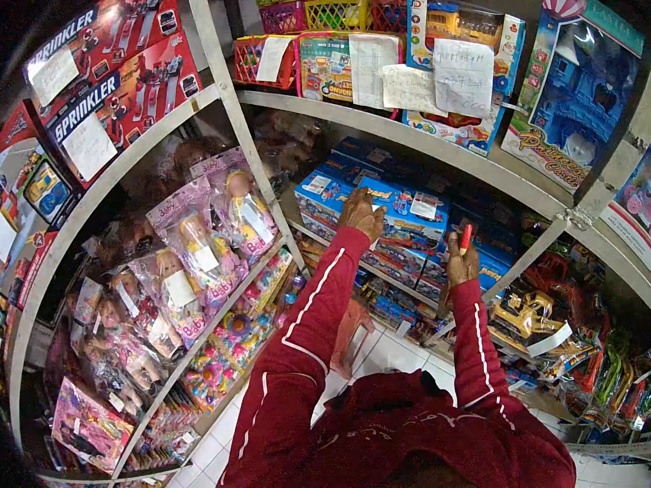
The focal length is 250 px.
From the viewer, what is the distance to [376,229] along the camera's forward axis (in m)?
0.434

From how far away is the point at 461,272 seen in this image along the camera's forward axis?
1.240 ft

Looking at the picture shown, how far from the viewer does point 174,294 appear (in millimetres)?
685

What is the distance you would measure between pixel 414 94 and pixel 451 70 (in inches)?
2.87

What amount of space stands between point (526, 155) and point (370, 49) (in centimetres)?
29.9

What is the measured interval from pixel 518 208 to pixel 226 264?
3.092 feet

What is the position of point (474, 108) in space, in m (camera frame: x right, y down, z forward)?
(0.189, -0.181, 0.249)

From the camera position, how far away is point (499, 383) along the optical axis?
0.925ft

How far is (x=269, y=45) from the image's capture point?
348 mm

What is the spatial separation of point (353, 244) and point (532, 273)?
0.605 meters

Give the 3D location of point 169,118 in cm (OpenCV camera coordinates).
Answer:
(-30.1, -23.7, 36.1)

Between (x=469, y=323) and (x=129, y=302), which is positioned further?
(x=129, y=302)

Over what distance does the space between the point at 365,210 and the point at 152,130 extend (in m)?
0.435

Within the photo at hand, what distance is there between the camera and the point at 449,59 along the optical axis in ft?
0.700

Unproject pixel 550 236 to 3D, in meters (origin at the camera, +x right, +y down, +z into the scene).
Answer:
(0.340, -0.016, 0.266)

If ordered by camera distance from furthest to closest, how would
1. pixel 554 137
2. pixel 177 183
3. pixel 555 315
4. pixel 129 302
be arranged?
pixel 177 183, pixel 129 302, pixel 555 315, pixel 554 137

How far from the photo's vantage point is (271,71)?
0.356 metres

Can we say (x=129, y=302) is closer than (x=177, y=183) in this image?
Yes

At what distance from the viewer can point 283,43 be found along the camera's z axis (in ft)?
1.078

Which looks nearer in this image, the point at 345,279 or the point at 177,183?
the point at 345,279

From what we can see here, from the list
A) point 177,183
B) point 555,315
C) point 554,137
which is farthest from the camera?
point 177,183

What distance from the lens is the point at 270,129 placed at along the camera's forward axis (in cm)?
108.8

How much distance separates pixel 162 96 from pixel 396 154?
2.296 ft
